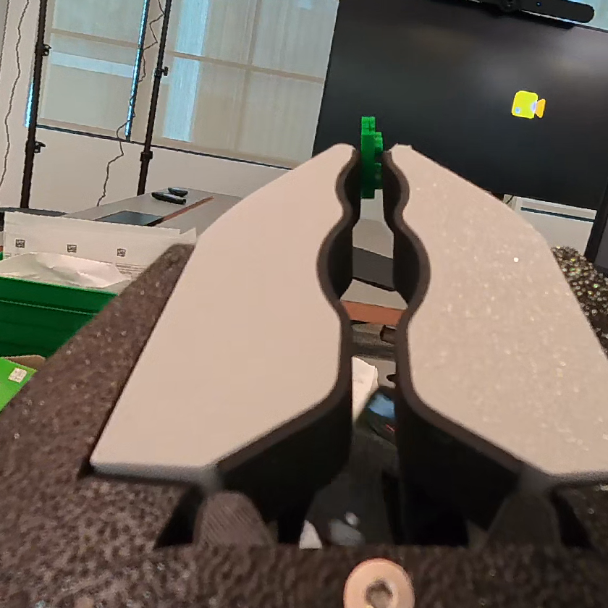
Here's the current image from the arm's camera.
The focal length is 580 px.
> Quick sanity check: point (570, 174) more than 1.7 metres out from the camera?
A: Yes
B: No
A
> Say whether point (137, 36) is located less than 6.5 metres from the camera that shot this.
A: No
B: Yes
B
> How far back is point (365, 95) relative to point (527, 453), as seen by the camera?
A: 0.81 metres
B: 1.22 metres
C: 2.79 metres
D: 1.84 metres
C
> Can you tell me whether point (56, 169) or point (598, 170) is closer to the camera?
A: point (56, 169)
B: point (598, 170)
B
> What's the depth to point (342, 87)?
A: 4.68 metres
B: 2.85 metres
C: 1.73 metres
B
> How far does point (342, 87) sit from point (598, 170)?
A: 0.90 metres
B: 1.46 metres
B
